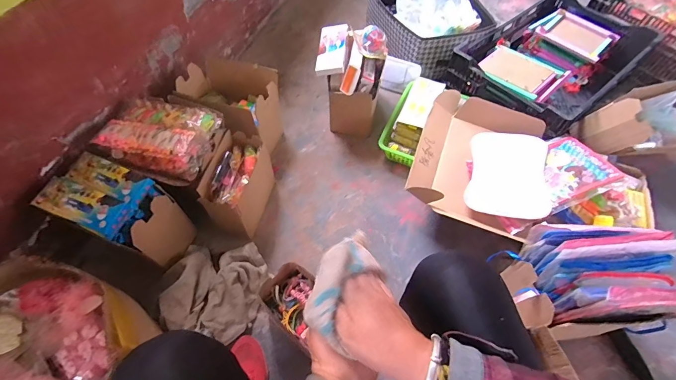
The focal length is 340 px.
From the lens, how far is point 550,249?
0.625 m

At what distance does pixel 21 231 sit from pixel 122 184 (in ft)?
0.775

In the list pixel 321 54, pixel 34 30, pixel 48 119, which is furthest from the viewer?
pixel 321 54

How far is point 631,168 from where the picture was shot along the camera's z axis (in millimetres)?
947

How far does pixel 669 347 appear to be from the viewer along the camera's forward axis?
2.602 feet

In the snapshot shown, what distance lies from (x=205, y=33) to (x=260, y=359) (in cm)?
96.6

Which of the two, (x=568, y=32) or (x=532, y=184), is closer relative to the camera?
(x=532, y=184)

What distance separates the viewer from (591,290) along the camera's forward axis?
56.3 centimetres

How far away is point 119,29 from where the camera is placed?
2.626 feet

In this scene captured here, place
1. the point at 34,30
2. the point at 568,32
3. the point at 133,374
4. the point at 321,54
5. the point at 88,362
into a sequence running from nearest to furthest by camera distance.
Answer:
1. the point at 133,374
2. the point at 88,362
3. the point at 34,30
4. the point at 321,54
5. the point at 568,32

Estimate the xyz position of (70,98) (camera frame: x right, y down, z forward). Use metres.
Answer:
(-0.578, -0.197, 0.741)

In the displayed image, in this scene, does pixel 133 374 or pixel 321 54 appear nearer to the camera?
pixel 133 374

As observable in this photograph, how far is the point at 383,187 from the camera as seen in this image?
3.322 ft

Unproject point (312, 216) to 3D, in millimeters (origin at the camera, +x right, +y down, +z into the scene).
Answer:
(-72, 73, 962)

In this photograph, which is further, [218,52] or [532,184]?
[218,52]

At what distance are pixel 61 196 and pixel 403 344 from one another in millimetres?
714

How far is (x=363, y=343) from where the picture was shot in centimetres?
32.0

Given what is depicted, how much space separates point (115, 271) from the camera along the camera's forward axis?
902 millimetres

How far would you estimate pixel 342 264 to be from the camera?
38.2 cm

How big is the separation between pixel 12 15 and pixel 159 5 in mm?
360

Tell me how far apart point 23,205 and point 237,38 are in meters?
0.865

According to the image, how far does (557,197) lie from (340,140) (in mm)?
617

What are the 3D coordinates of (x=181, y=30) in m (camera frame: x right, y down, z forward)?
(-0.452, -0.460, 0.991)
